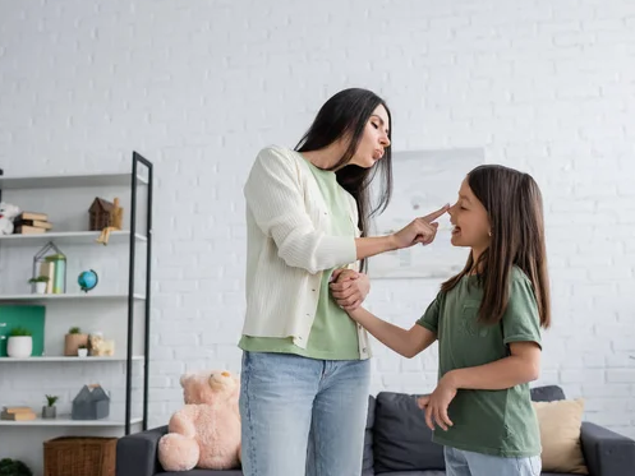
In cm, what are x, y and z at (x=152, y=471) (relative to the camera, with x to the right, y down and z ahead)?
(-67, 95, 287)

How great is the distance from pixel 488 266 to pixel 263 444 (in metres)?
0.59

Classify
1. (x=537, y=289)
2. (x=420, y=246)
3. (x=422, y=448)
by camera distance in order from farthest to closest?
1. (x=420, y=246)
2. (x=422, y=448)
3. (x=537, y=289)

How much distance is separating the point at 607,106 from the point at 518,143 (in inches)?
19.6

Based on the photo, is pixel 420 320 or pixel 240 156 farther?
pixel 240 156

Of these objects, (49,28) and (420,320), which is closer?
(420,320)

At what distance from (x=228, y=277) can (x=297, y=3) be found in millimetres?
1579

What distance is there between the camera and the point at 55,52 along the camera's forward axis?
4123 mm

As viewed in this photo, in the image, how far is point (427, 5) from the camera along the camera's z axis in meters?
3.84

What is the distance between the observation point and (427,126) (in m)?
3.76

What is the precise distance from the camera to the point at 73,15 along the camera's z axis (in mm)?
4142

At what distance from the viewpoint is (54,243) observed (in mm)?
3915

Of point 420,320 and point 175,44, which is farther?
point 175,44

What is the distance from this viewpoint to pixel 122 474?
9.27 feet

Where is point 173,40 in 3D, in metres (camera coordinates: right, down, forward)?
(-0.83, -1.13, 4.03)

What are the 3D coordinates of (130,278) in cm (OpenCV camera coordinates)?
(-94, 21, 356)

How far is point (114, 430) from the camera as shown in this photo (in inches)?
147

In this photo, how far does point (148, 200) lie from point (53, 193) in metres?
0.60

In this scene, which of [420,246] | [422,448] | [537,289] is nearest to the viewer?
[537,289]

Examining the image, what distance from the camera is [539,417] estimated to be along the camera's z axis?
2948 millimetres

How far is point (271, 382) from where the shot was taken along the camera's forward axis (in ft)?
4.63

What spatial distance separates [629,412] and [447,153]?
156 cm

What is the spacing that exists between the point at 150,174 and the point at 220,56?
77 cm
